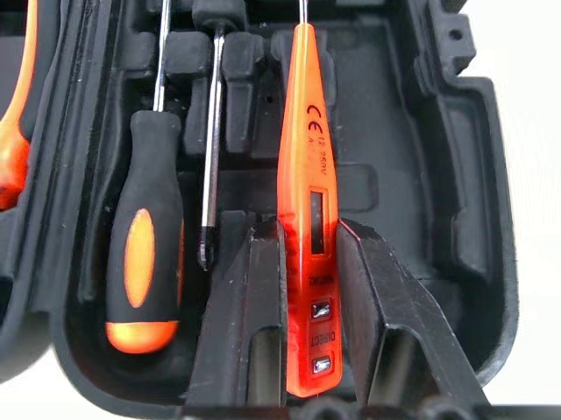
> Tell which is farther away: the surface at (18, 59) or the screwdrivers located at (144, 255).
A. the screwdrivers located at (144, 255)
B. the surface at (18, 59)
B
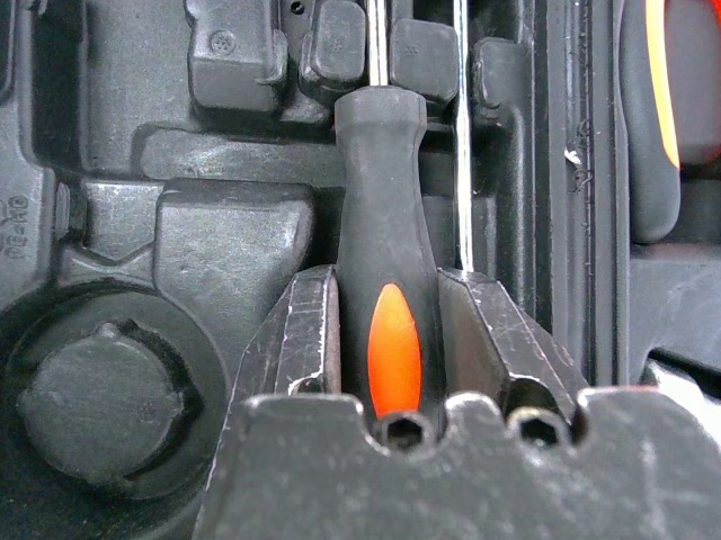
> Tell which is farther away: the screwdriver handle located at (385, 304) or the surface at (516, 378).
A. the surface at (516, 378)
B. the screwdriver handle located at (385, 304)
B
